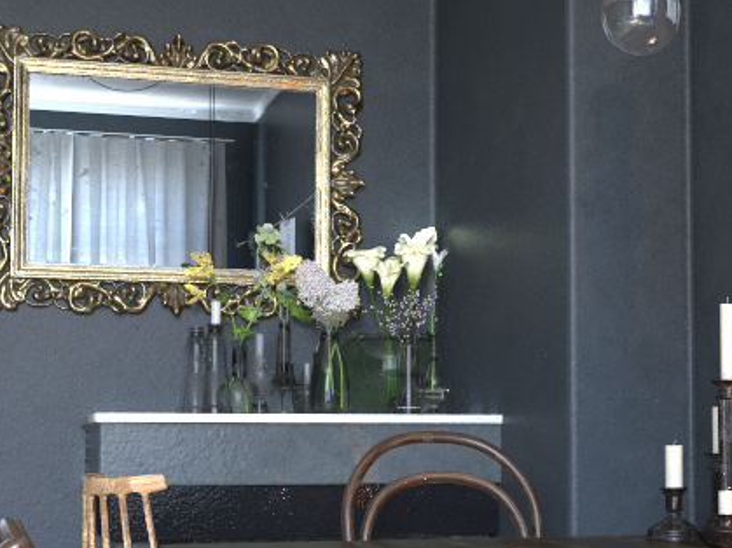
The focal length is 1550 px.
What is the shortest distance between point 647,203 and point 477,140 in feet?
2.51

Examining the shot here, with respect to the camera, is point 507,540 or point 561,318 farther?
point 561,318

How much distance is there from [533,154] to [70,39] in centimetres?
141

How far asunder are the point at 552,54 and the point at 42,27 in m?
1.51

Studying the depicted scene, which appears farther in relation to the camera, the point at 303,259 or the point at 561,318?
the point at 303,259

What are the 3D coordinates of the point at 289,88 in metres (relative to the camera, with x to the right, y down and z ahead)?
(-0.21, -0.52, 4.45)

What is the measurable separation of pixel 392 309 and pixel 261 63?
0.79 meters

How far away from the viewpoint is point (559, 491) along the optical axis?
345 centimetres

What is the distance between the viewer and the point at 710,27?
347 cm

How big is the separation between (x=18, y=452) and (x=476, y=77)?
1.58m

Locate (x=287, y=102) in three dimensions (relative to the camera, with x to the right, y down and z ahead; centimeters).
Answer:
(-22, -49, 445)

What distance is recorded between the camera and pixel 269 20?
4490 mm

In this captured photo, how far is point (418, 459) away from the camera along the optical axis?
3825 millimetres

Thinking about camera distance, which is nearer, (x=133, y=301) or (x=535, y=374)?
(x=535, y=374)

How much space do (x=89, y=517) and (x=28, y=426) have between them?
221cm

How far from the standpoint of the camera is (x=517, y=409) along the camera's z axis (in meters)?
3.76

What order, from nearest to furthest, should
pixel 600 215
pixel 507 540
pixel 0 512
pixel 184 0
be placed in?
pixel 507 540, pixel 600 215, pixel 0 512, pixel 184 0

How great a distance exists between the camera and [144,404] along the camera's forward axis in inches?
169

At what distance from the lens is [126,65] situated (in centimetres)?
435

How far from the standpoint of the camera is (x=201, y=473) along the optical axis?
3.70 metres

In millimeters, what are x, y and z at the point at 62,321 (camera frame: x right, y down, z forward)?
(-817, 132, 4264)

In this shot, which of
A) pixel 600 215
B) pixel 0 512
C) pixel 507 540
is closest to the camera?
pixel 507 540

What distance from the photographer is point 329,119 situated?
4.46 m
